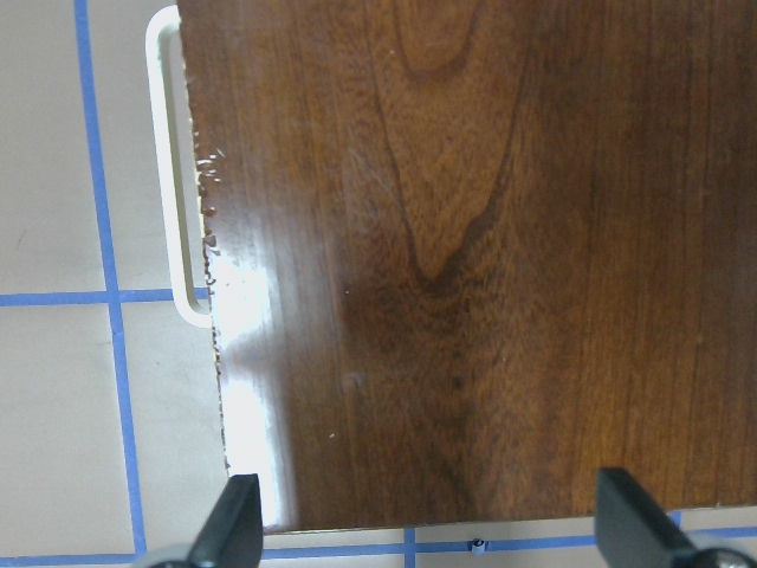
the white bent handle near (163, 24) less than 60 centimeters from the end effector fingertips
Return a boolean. true
